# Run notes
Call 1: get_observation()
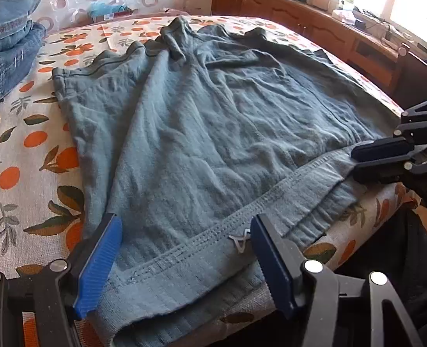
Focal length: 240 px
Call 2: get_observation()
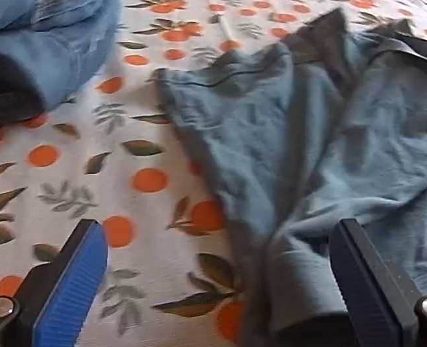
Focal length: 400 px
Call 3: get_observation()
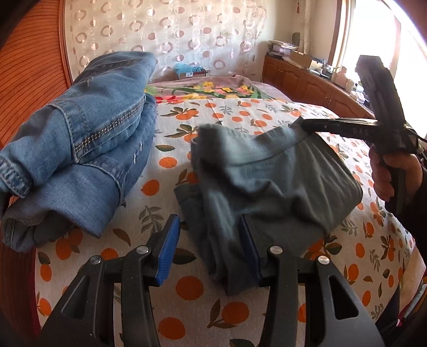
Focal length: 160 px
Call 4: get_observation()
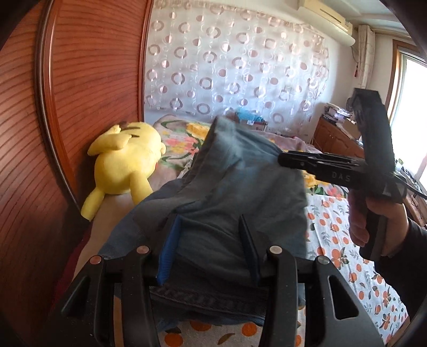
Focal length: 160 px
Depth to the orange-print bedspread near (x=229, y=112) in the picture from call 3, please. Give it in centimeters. About 28.6 centimetres.
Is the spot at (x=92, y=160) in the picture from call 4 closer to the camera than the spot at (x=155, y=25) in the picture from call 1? No.
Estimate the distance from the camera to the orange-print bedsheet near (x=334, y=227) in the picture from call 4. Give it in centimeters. About 28.0 centimetres.
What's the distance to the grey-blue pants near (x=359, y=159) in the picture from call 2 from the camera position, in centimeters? About 24.5 centimetres.
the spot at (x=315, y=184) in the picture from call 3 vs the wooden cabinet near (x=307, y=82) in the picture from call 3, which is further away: The wooden cabinet near (x=307, y=82) in the picture from call 3.
